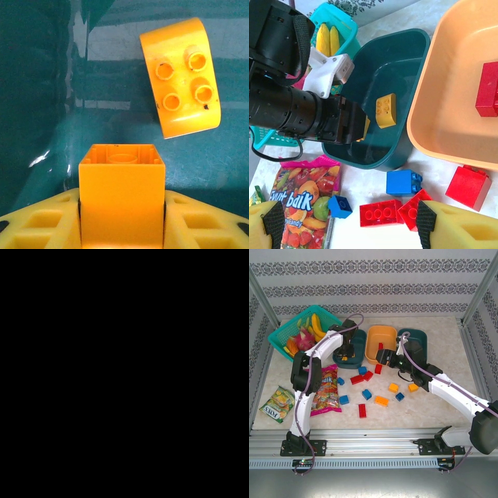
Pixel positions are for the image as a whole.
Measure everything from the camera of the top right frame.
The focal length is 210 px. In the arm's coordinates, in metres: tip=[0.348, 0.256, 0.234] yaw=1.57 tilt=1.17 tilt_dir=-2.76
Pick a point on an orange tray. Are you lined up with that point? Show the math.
Orange tray: pixel (457, 54)
Where the gripper would land if lowered straight down: (479, 243)
Gap right in the image: about 0.055 m, after correcting for the viewing angle (in raw pixels, the point is left of the landing spot)
Gap up in the image: about 0.262 m
Image right, in the arm's axes = (cos(yaw), sin(yaw)) = (cos(1.57), sin(1.57)) = (0.001, 1.000)
Image up, in the arm's axes = (-sin(yaw), cos(yaw)) = (-1.000, 0.001)
Move = gap right * image right + gap up * image up = 0.055 * (0.001, 1.000) + 0.262 * (-1.000, 0.001) = (-0.262, 0.055) m
Goal = tip + move = (0.348, 0.256) + (-0.262, 0.055) = (0.086, 0.311) m
Length of the move = sqrt((-0.262)^2 + 0.055^2) = 0.268 m
Lined up (within 0.02 m)? 0.268 >= 0.02, so no
